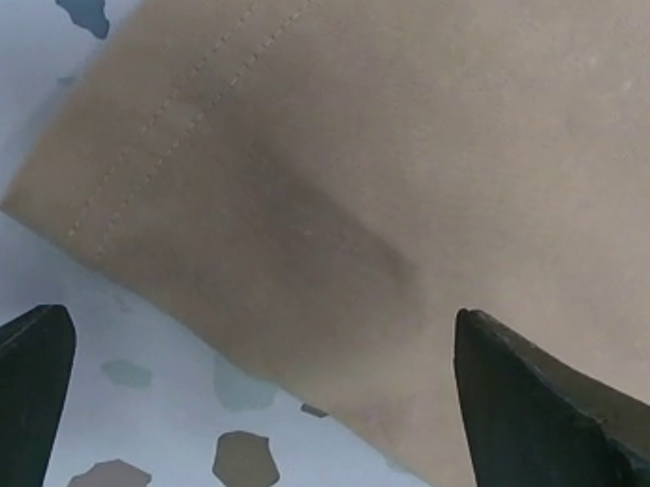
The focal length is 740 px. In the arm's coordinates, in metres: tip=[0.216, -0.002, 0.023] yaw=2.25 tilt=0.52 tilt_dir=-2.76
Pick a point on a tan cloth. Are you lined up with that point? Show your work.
Tan cloth: pixel (528, 51)
Going straight down, the gripper lands at: (252, 290)
Gap right in the image ≈ 0.059 m
Gap up in the image ≈ 0.051 m
Image right, in the arm's axes = (cos(yaw), sin(yaw)) = (cos(2.25), sin(2.25)) = (-0.628, 0.778)
Image up, in the arm's axes = (-sin(yaw), cos(yaw)) = (-0.778, -0.628)
Move = gap right * image right + gap up * image up = 0.059 * (-0.628, 0.778) + 0.051 * (-0.778, -0.628) = (-0.077, 0.014) m
Target = tip + move = (0.216, -0.002) + (-0.077, 0.014) = (0.139, 0.012) m
Distance to move = sqrt((-0.077)^2 + 0.014^2) = 0.078 m
Lined up (within 0.02 m)? 0.078 >= 0.02, so no
